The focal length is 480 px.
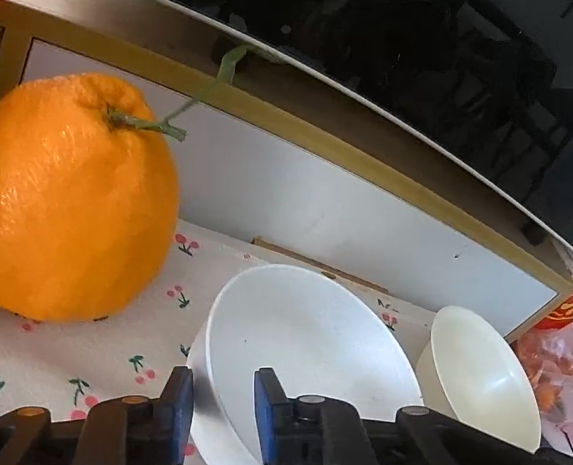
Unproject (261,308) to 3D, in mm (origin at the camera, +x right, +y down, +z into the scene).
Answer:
(-10, 31, 194)

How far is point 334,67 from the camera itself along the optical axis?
0.633 feet

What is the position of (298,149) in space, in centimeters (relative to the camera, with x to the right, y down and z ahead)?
(0.8, -4.7, 26.8)

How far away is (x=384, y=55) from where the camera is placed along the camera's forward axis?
19.2 cm

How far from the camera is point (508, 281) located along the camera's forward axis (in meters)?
0.372

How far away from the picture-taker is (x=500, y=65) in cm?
20.1

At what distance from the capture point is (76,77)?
0.141 metres

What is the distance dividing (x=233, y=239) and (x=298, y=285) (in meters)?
0.087

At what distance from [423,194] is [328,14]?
15.8 centimetres

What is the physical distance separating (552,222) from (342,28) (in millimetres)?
187

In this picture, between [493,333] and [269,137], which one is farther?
[493,333]

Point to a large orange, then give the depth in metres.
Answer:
(63, 200), 0.132 metres

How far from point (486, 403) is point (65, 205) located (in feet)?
0.950

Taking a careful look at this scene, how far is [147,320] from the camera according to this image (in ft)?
0.674

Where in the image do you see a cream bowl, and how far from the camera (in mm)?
(477, 378), 299 mm

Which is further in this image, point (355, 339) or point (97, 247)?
point (355, 339)

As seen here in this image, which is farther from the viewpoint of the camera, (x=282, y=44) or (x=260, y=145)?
(x=260, y=145)

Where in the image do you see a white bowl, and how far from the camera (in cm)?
(306, 346), 20.2 cm

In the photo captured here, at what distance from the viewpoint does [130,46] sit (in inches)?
8.54

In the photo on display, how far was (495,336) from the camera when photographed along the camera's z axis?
0.306 meters
